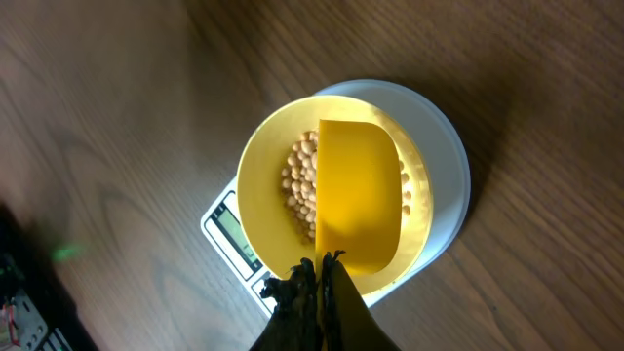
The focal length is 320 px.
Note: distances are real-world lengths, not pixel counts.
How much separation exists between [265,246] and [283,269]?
0.02 metres

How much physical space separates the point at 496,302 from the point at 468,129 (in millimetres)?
129

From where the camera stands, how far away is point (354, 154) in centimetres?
12.1

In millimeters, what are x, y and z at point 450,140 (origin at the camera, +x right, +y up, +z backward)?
(89, 21, -199)

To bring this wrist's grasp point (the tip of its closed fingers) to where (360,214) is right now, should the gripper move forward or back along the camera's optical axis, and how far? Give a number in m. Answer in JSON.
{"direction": "forward", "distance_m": 0.020}

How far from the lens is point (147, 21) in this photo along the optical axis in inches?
12.59

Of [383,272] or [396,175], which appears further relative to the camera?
[383,272]

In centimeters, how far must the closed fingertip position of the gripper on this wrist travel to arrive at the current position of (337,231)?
2.5

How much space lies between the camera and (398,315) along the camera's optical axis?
0.843 ft

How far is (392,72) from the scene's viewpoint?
0.24m

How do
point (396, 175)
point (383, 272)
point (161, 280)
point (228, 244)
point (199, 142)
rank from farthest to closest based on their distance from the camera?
1. point (161, 280)
2. point (199, 142)
3. point (228, 244)
4. point (383, 272)
5. point (396, 175)

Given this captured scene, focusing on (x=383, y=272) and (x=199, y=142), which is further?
(x=199, y=142)

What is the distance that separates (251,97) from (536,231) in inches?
9.73

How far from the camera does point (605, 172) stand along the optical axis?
0.20 m

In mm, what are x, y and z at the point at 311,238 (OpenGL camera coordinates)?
(2, -46, -227)

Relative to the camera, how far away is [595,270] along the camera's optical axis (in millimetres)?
208

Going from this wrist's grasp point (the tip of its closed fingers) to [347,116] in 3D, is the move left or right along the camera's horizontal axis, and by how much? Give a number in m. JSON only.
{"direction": "right", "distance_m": 0.024}

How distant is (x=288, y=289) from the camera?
0.265 ft

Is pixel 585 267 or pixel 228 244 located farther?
pixel 228 244

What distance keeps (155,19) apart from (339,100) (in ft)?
0.81

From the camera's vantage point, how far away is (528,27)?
0.21 m

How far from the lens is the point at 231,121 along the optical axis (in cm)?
29.6

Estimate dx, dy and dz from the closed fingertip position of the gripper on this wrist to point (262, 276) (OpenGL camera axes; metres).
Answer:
(-0.041, -0.056, -0.184)

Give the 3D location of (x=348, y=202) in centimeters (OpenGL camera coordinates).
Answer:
(1.4, -1.0, -11.5)

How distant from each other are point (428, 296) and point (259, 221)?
0.15m

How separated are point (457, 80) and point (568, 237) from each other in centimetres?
13.1

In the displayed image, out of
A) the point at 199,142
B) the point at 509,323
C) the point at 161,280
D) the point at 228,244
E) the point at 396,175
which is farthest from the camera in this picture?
the point at 161,280
